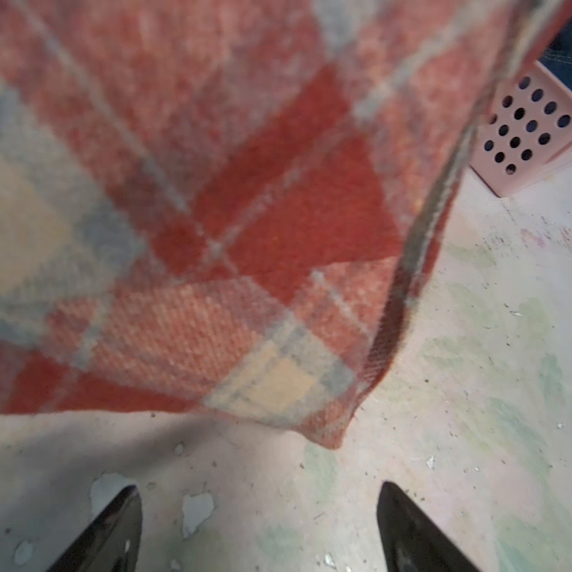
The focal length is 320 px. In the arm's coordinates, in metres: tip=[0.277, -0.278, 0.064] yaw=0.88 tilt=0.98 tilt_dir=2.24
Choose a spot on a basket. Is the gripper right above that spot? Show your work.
Basket: pixel (541, 129)
Going straight down, the gripper lands at: (216, 491)
Offset right in the picture ≈ 0.252 m
Offset up in the picture ≈ 0.252 m
Picture right, in the arm's axes = (cos(yaw), sin(yaw)) = (cos(0.88), sin(0.88)) = (0.637, 0.771)
Picture up, in the arm's axes = (-sin(yaw), cos(yaw)) = (-0.771, 0.637)
Move = offset right × picture right + offset up × picture up = 0.252 × (0.637, 0.771) + 0.252 × (-0.771, 0.637) = (-0.034, 0.355) m
Goal = tip + move = (0.277, -0.278) + (-0.034, 0.355) = (0.243, 0.077) m
Length of the move = √((-0.034)² + 0.355²) = 0.357 m
Lined up (within 0.02 m)? 0.357 ≥ 0.02, so no
